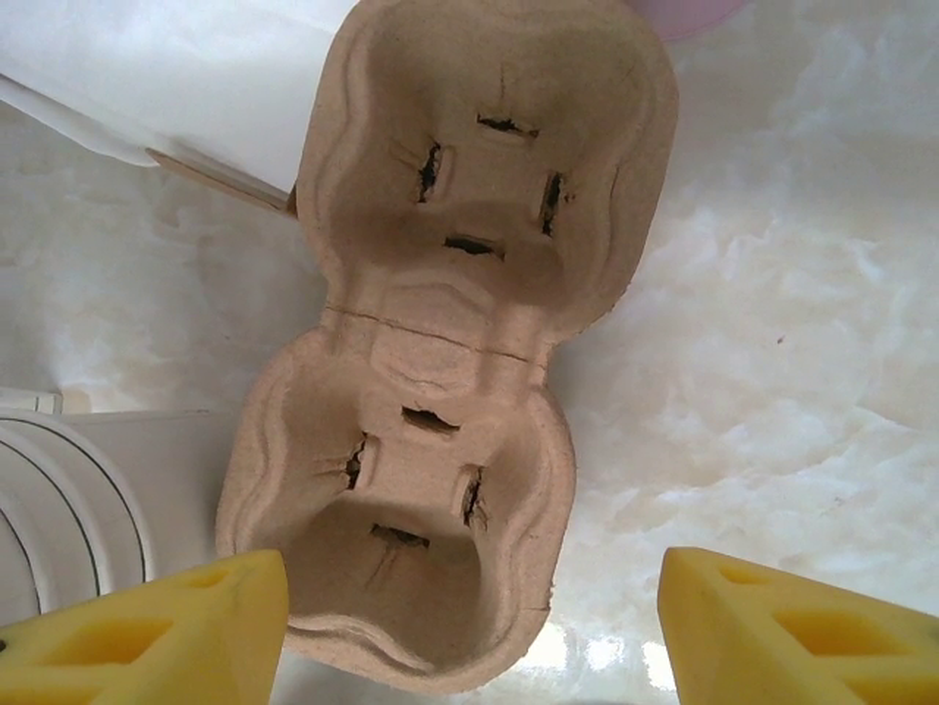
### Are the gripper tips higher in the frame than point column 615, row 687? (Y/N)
Y.

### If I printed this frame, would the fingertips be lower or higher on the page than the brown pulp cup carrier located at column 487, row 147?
Lower.

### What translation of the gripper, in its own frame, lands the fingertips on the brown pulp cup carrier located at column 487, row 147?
0.6 cm to the right / 5.1 cm up / 14.8 cm forward.

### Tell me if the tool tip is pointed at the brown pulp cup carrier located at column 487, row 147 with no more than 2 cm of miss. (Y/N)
N.

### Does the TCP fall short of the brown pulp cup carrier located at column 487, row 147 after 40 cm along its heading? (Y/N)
N.

